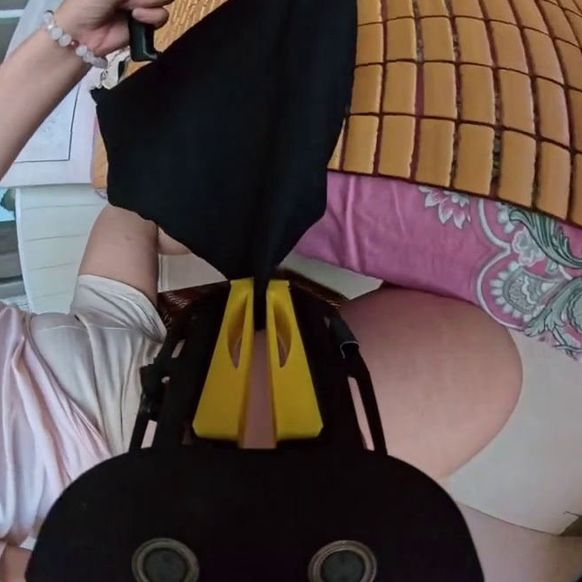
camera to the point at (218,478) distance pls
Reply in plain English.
The distance between the lens and the point at (218,478) is 43 mm.
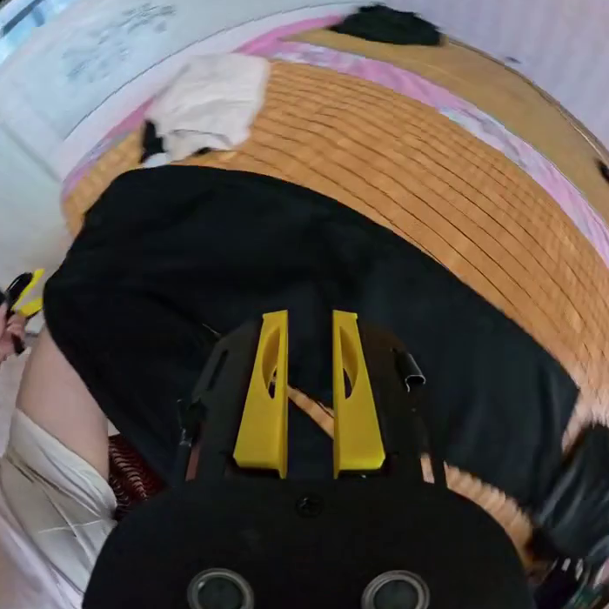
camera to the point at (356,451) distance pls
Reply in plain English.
The distance between the lens and the point at (356,451) is 59 mm.
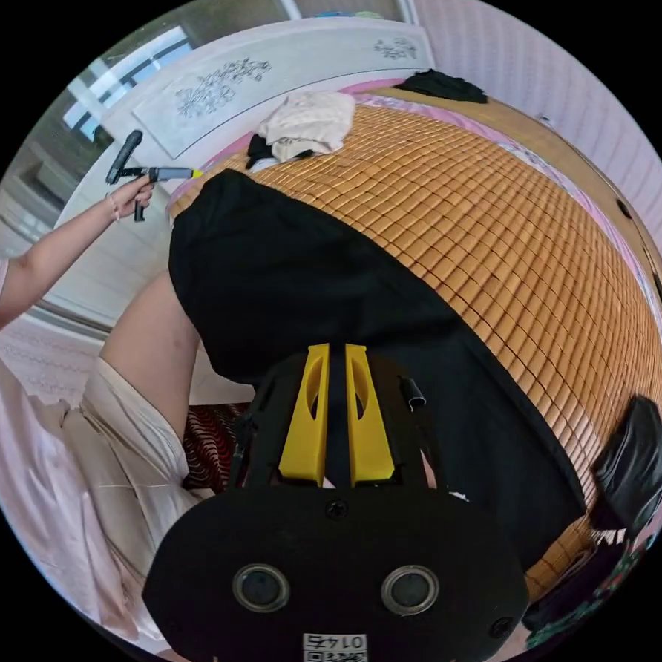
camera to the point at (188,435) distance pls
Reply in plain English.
The distance between the lens and the point at (188,435) is 346 mm.
